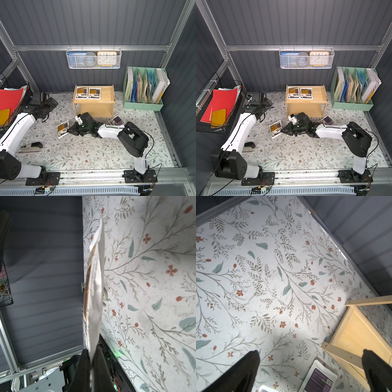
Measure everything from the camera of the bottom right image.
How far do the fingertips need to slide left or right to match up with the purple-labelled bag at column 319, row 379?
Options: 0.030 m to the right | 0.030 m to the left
0.030 m to the right
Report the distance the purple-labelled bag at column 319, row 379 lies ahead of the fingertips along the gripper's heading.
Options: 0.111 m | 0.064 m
0.111 m
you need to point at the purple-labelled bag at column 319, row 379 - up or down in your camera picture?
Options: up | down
down
